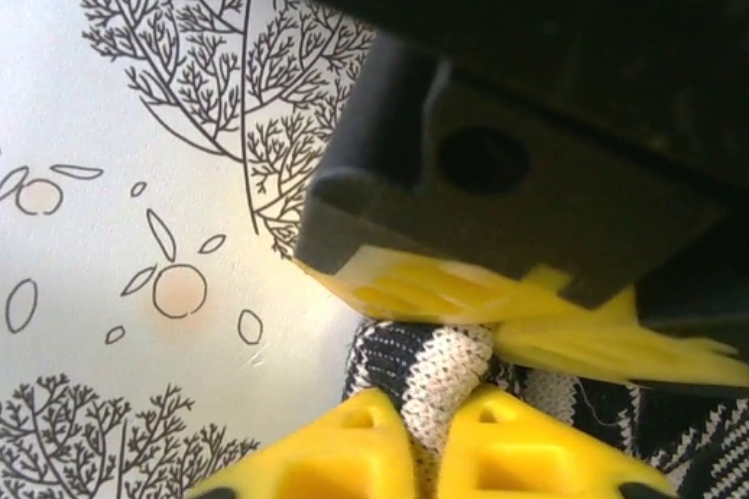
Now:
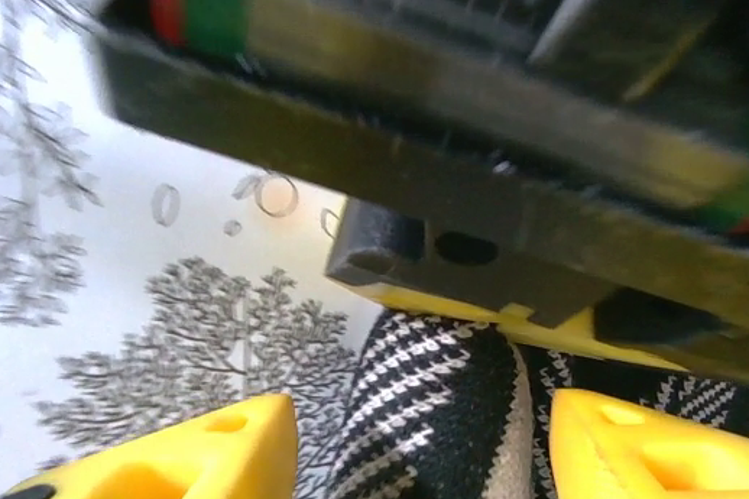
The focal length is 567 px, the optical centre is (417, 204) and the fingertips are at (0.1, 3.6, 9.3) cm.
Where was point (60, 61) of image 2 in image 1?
out of view
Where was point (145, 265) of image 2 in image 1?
out of view
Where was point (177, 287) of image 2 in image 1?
[27, 415]
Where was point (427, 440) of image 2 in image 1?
out of view
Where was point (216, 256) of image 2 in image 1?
[87, 372]
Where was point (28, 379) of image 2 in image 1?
out of view
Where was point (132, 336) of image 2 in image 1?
out of view
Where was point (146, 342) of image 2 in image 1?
out of view
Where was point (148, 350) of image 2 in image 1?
out of view
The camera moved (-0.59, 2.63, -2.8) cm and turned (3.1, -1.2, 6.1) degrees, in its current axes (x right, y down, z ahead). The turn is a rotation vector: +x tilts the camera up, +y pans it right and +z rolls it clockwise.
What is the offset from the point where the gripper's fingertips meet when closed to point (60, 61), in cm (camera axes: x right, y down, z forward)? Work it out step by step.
In image 1: out of view, so can't triangulate
Depth by eye ≈ 10.8 cm
Right of the camera = (x − centre x) × depth / focal length = (60 − 417) × 10.8 / 567 = -6.8 cm
Down from the camera = (y − centre y) × depth / focal length = (61 − 204) × 10.8 / 567 = -2.7 cm
Offset = (right, down, depth) − fingertips = (-6.8, -2.7, 10.8) − (0.1, 3.6, 9.3) = (-6.9, -6.3, 1.5) cm
Would closing now pinch that exact spot? no
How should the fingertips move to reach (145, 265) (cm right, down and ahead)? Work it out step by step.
In image 1: out of view, so can't triangulate
Depth by eye ≈ 11.0 cm
Right of the camera = (x − centre x) × depth / focal length = (145 − 417) × 11.0 / 567 = -5.3 cm
Down from the camera = (y − centre y) × depth / focal length = (265 − 204) × 11.0 / 567 = 1.2 cm
Offset = (right, down, depth) − fingertips = (-5.3, 1.2, 11.0) − (0.1, 3.6, 9.3) = (-5.4, -2.4, 1.7) cm
Would closing now pinch that exact spot? no
